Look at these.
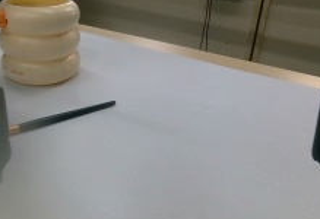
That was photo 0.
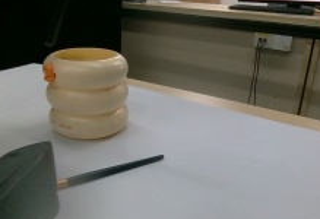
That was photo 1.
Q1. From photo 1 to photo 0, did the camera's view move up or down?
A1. down

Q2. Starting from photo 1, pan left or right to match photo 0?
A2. right

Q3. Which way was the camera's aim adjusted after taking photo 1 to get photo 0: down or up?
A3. down

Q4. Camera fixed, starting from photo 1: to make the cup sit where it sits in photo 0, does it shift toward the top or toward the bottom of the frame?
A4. toward the top

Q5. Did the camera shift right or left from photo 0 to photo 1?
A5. left

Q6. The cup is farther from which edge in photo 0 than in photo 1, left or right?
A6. right

